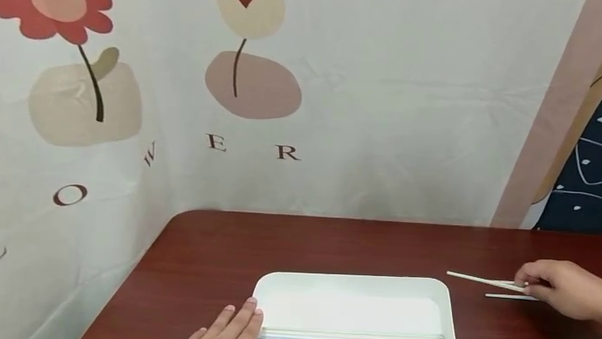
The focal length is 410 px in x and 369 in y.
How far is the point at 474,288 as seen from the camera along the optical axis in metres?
0.57

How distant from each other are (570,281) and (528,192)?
0.755 feet

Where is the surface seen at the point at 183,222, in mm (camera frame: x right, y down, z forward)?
(-203, 106, 770)

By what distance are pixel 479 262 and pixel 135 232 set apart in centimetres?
54.3

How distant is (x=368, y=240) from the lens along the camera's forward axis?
27.86 inches

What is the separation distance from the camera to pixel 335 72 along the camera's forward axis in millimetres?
596

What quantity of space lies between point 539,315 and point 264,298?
1.303 feet

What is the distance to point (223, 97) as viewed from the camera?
663 mm

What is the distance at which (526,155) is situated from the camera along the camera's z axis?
596 millimetres

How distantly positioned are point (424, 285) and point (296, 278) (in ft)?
0.62

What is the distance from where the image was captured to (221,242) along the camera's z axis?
0.72 m

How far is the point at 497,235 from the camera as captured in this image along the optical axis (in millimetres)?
679

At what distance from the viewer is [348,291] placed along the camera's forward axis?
0.57 metres

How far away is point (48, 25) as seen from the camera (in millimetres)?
531

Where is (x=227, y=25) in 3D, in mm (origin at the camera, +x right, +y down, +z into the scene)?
(-93, -208, 595)

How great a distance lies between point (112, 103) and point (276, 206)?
302mm

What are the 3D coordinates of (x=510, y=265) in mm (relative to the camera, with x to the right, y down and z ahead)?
(337, 171, 608)
